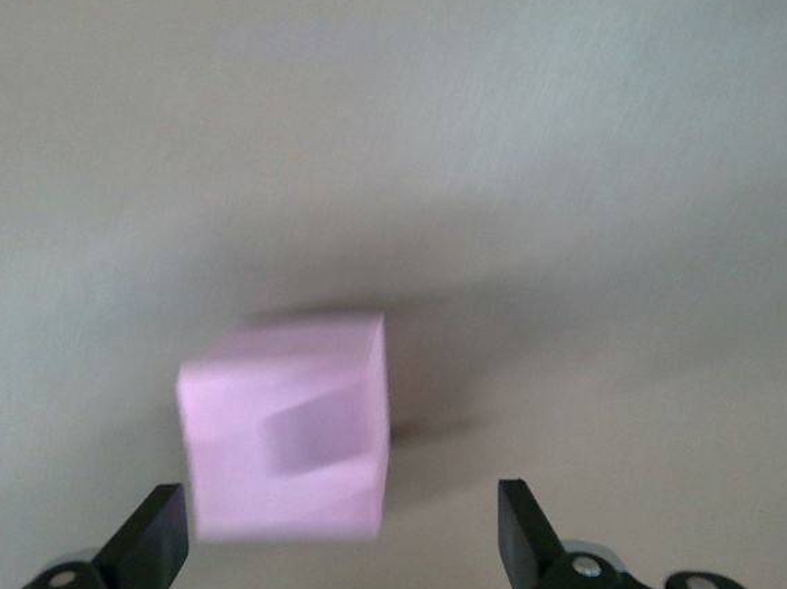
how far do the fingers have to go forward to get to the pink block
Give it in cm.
0.8 centimetres from the fingertips.

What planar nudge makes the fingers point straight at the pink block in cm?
2.0 centimetres to the left and 2.4 centimetres up.

